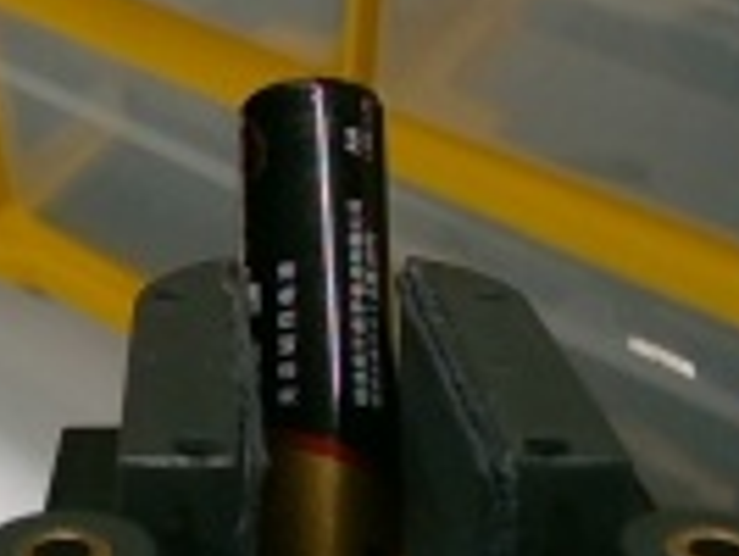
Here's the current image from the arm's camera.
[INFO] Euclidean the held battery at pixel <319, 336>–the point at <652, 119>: 140 millimeters.
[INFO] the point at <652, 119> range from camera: 218 millimeters.
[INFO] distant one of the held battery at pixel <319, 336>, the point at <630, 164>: The point at <630, 164>.
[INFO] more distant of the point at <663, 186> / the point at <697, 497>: The point at <697, 497>.
